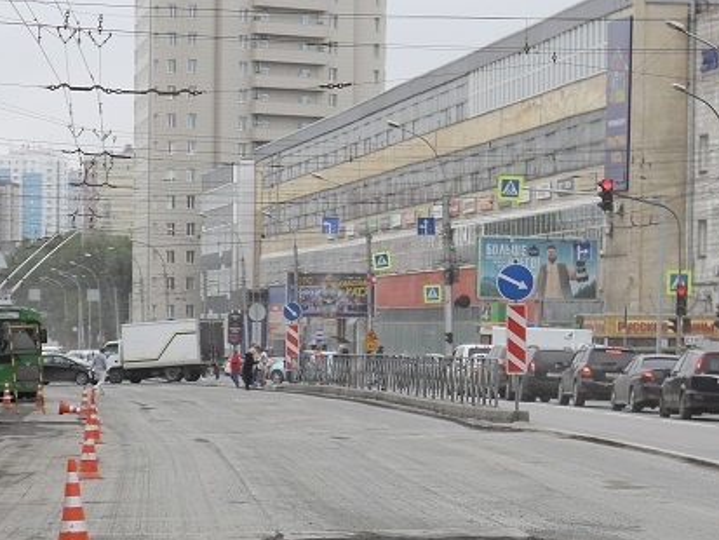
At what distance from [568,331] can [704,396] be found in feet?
68.9

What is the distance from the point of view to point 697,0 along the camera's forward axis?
78213 millimetres

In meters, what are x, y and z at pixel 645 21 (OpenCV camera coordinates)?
(11.52, -10.00, 78.10)

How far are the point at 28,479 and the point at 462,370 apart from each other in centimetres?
2065

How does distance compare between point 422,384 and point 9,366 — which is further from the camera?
point 9,366

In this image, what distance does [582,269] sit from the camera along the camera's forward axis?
7775cm

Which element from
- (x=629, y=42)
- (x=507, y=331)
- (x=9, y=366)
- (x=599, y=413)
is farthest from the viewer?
(x=629, y=42)

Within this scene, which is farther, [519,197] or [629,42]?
[629,42]

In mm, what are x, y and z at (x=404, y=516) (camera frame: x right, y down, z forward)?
(407, 2212, 17081)

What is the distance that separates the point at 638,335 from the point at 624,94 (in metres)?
9.85

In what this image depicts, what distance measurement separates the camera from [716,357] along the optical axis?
41871 mm

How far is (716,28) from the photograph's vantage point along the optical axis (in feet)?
252

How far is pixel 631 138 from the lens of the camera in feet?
256

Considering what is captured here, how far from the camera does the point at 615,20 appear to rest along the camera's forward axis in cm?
7939

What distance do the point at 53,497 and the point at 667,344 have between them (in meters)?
56.8

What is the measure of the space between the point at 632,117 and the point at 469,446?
51034 mm

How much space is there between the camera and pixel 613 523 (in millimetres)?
16596

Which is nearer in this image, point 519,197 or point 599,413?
point 599,413

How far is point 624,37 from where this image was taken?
7874 cm

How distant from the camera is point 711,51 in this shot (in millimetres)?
75860

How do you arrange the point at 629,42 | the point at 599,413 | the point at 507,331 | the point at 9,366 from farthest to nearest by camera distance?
the point at 629,42, the point at 9,366, the point at 599,413, the point at 507,331

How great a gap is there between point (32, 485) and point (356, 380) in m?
37.1

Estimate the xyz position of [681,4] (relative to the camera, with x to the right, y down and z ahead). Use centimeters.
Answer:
(1305, -1075, 7850)
